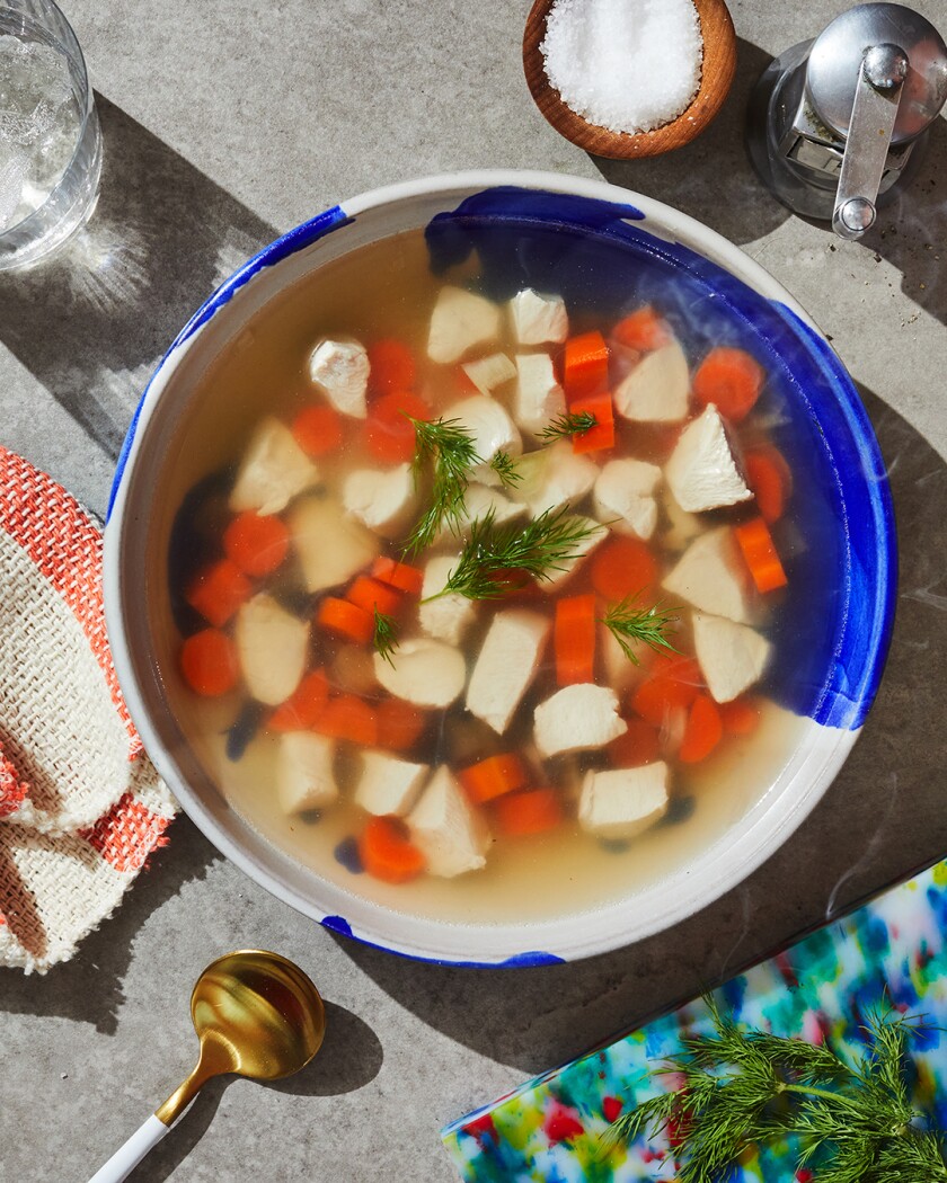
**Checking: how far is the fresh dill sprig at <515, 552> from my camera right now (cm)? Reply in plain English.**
The fresh dill sprig at <515, 552> sits 48.0 cm from the camera.

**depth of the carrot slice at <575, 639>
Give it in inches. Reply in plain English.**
Relative to the camera, the carrot slice at <575, 639> sits at a depth of 19.3 in.

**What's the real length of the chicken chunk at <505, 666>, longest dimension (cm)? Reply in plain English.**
The overall length of the chicken chunk at <505, 666> works out to 3.5 cm.

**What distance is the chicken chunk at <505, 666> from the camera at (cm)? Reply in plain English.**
Along the camera's viewing axis, the chicken chunk at <505, 666> is 48.9 cm out.

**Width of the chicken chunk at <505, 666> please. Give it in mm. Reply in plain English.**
A gripper closing on the chicken chunk at <505, 666> needs an opening of about 18 mm.

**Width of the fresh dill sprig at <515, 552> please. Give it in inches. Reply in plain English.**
To grasp the fresh dill sprig at <515, 552>, the gripper must open about 0.9 in.

